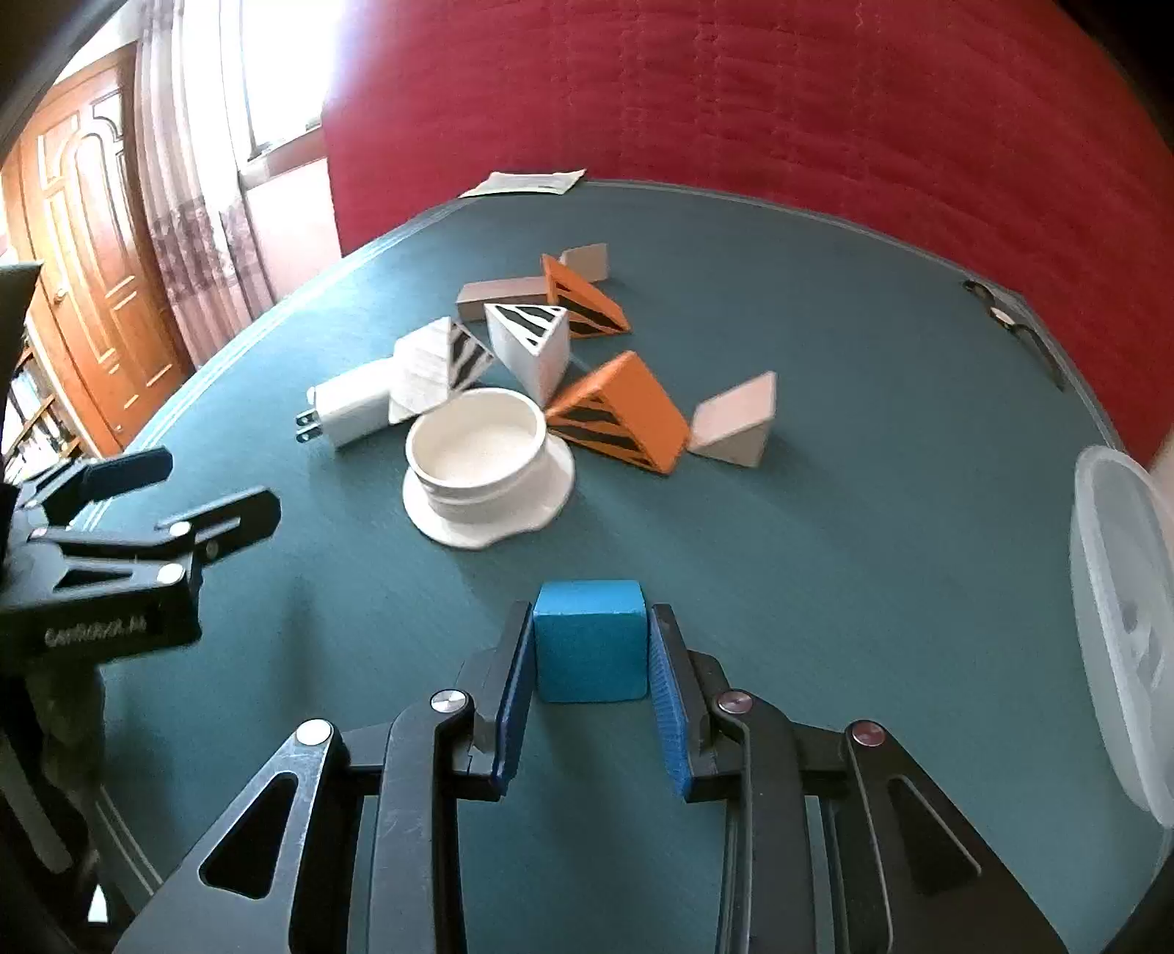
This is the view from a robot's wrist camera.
Prompt: If y coordinates were measured upward from the bottom edge of the photo, which of the blue block at <588, 624> or the white cup would have the smaller y?
Response: The blue block.

Prompt: Using screen coordinates where y increases downward, is the dy needed to move a cursor from the blue block at <588, 624> to the white cup negative or positive?
Response: Negative.

